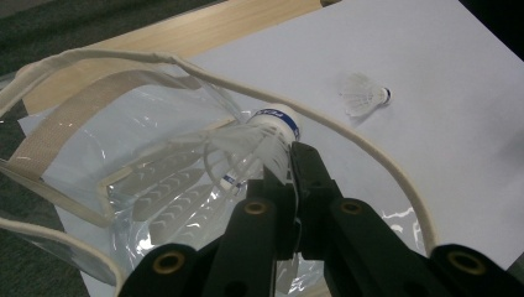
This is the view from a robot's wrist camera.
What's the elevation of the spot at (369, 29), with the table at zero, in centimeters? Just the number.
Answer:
0.0
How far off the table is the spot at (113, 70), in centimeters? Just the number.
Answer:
13.0
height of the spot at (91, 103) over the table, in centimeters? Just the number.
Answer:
11.9
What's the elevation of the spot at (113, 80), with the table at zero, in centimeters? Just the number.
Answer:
12.9
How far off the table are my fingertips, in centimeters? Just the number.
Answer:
24.3
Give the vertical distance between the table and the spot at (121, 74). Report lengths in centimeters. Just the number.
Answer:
13.3
